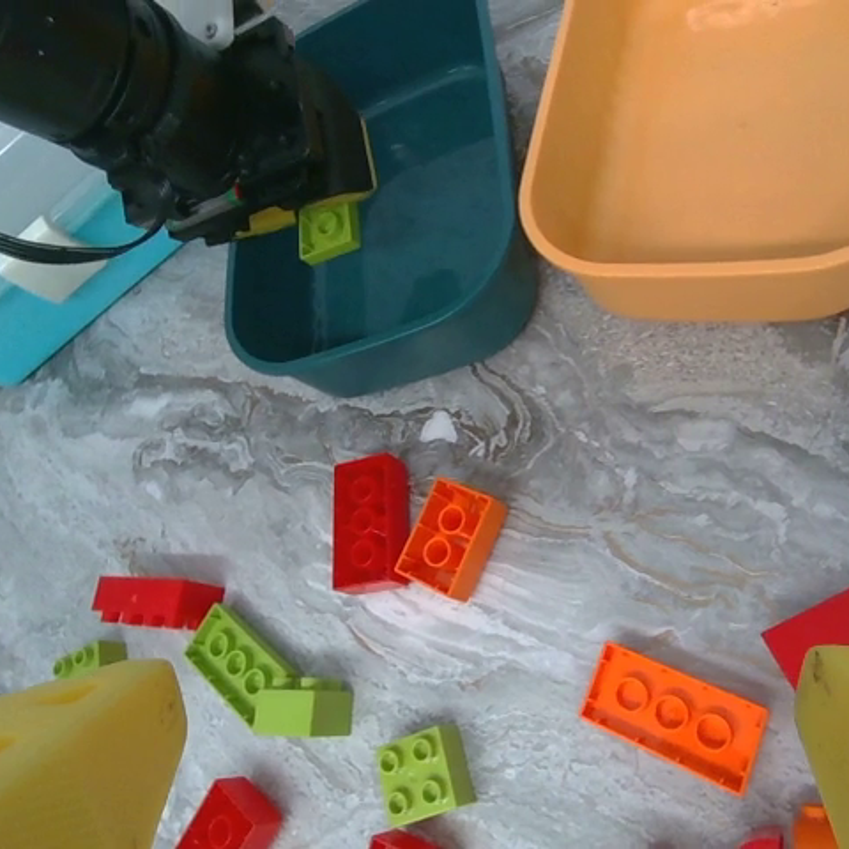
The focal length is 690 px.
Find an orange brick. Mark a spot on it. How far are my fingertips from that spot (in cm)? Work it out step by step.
Where the fingertips would meet: at (489, 686), depth ~ 9.3 cm
Orange brick: at (685, 720), depth ~ 25.4 cm
Ahead = object depth - fingertip depth = 25.4 - 9.3 = 16.1 cm
Right of the fingertips ~ 7.4 cm
Down from the fingertips ~ 7.4 cm
Total distance = sqrt(ahead**2 + right**2 + down**2) = sqrt(16.1**2 + 7.4**2 + 7.4**2) = 19.2 cm
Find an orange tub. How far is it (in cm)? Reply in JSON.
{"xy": [740, 158], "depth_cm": 33.9}
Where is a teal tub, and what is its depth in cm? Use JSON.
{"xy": [437, 290], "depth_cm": 39.0}
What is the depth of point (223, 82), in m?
0.253
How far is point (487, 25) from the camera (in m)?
0.358
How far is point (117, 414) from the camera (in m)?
0.473
